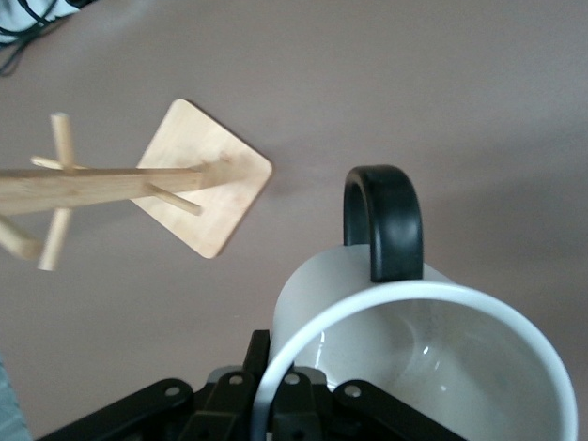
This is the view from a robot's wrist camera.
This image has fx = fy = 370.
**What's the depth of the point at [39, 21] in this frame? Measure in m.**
Looks like 0.499 metres.

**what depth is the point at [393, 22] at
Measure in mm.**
Roughly 422 millimetres.

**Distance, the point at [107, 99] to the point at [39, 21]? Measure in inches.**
Around 5.3 inches.

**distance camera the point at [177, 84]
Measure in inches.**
The depth is 19.2 inches.

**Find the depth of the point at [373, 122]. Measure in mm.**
Around 441 millimetres.

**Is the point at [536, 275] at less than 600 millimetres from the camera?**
Yes

